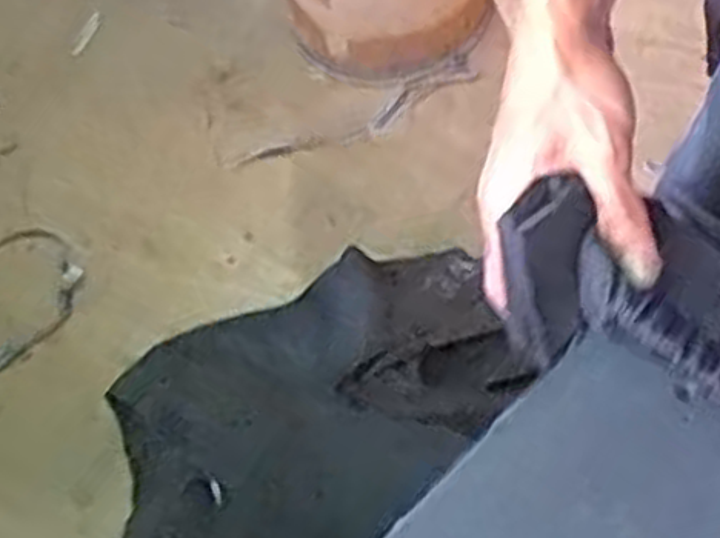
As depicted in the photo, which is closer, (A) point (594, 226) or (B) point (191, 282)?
(A) point (594, 226)

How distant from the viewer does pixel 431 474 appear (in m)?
1.213

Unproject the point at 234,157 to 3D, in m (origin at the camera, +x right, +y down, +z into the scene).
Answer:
(-0.194, -0.181, 1.713)

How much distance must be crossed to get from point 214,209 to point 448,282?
465 mm

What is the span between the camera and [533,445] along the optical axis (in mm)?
442

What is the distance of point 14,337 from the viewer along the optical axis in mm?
1624

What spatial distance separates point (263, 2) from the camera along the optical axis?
1832mm

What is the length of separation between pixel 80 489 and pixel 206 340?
36.8 cm

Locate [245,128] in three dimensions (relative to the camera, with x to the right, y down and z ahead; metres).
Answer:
(-0.180, -0.230, 1.727)

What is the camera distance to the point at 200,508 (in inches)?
43.83

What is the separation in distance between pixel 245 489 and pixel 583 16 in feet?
2.587

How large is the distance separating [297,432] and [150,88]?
0.833 m

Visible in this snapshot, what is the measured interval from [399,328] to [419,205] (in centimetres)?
40.1

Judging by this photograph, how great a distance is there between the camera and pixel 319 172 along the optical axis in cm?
164.9

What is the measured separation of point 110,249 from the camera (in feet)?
5.484

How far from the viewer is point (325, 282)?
1.298m

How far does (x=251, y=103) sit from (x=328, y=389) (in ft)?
2.285

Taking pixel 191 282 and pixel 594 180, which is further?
pixel 191 282

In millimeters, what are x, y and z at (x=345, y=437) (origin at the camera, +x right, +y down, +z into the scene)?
(-11, 180, 1196)

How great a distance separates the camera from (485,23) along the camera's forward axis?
5.708ft
